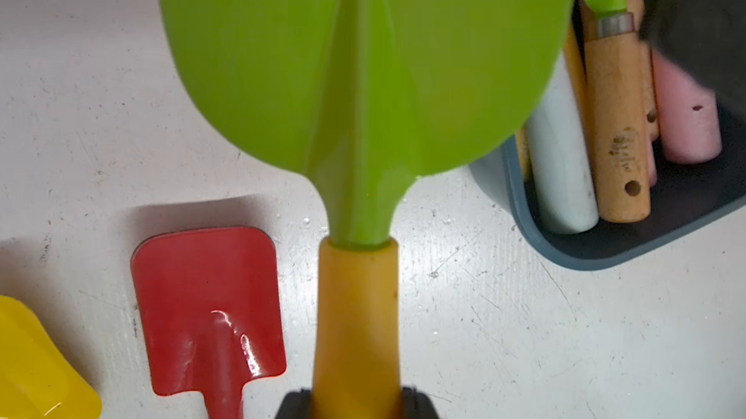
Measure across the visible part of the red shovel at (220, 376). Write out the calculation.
True size ≈ 6.8 cm
Edges: (152, 389), (285, 364)
Size in pixels = √((285 − 152)² + (389 − 364)²) = 135 px
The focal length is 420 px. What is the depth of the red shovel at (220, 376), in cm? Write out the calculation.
Distance = focal length × true size / size in pixels = 420 × 6.8 / 135 = 21.2 cm
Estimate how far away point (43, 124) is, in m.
0.18
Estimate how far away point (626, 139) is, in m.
0.19
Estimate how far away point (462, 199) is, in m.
0.24
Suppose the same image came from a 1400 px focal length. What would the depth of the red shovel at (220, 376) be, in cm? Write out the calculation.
Distance = focal length × true size / size in pixels = 1400 × 6.8 / 135 = 70.5 cm
